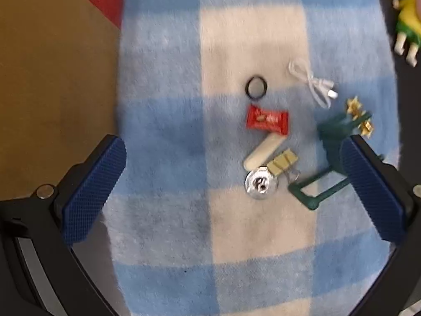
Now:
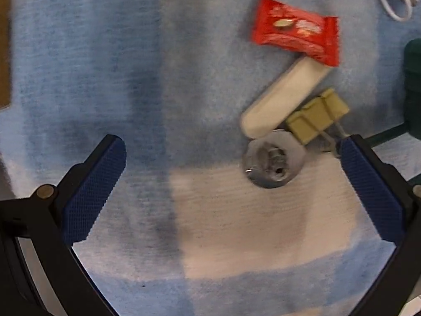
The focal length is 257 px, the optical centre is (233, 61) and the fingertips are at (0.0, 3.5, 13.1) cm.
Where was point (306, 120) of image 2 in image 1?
[275, 164]
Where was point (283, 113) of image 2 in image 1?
[263, 159]
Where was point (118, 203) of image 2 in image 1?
[177, 210]
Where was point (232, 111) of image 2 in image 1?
[239, 159]
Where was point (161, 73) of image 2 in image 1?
[205, 143]
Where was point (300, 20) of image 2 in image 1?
[268, 115]
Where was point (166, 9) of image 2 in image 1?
[206, 113]
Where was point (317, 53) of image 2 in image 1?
[278, 131]
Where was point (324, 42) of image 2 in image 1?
[281, 125]
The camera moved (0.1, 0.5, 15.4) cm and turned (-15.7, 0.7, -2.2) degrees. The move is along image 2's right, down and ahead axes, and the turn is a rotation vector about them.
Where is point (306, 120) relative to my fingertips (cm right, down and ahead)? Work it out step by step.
Same point in image 1: (275, 164)
Lens distortion: small
Without the rotation = (275, 164) rotated by (15.7, -0.7, 2.2) degrees = (267, 90)
Parallax in x = 267 - 306 = -39 px
Pixels from centre = 267 - 233 = 34 px
Depth = (focal length * move right - pixels from centre * move ahead) / parallax = (257 * 0.1 - 34 * 15.4) / (-39) = (25.7 - 523.6) / (-39) = -497.9 / (-39) = 12.8 cm
Right of the camera ≈ 3.8 cm
Down from the camera ≈ 3.1 cm
From the fingertips = (right, down, depth) - fingertips = (3.8, 3.1, 12.8) - (0.0, 3.5, 13.1) = (3.8, -0.4, -0.3) cm
Would the fingertips close on that exact spot? maybe
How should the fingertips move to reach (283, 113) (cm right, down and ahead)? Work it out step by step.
Same point in image 1: (263, 159)
Lens distortion: too large to triangulate
Estimated depth ≈ 13.0 cm
Right of the camera = (x - centre x) * depth / focal length = (283 - 233) * 13.0 / 257 = 2.5 cm
Down from the camera = (y - centre y) * depth / focal length = (113 - 61) * 13.0 / 257 = 2.6 cm
From the fingertips = (right, down, depth) - fingertips = (2.5, 2.6, 13.0) - (0.0, 3.5, 13.1) = (2.5, -0.9, -0.1) cm
Would the fingertips close on that exact spot? maybe
